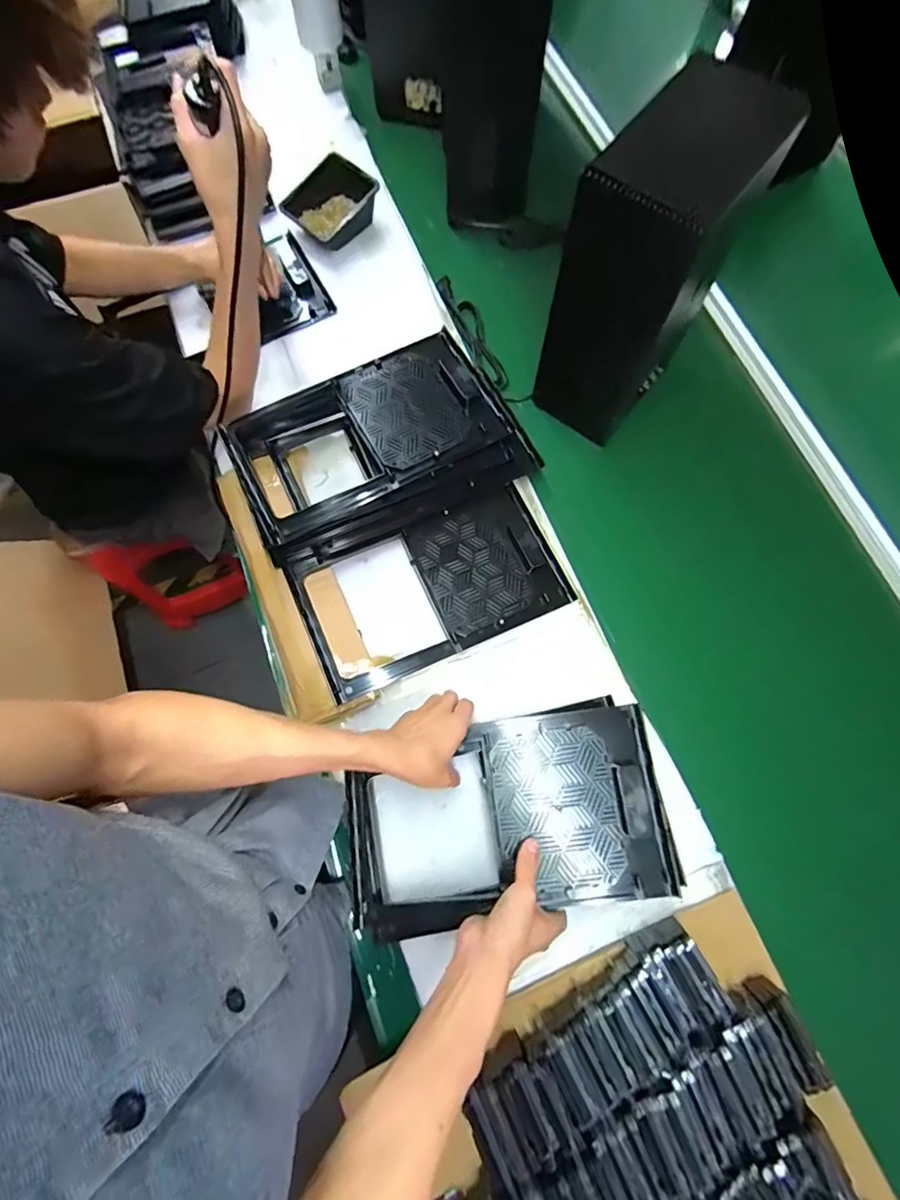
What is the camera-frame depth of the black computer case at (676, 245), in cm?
62.1
